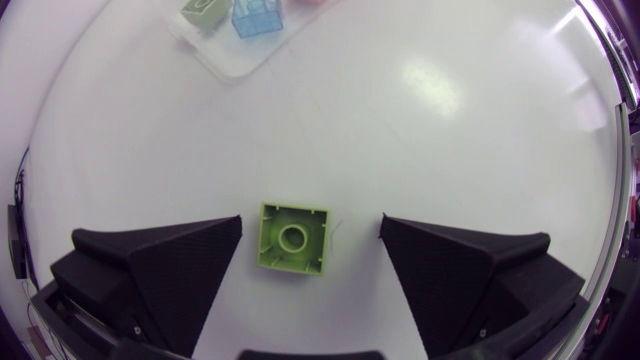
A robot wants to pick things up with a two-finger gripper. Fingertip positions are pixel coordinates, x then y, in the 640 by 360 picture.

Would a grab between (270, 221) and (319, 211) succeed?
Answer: No

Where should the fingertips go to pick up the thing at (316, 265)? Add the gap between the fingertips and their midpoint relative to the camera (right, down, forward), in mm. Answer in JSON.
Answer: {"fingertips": [[245, 229], [349, 241]], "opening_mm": 56, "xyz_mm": [-8, 38, 113]}

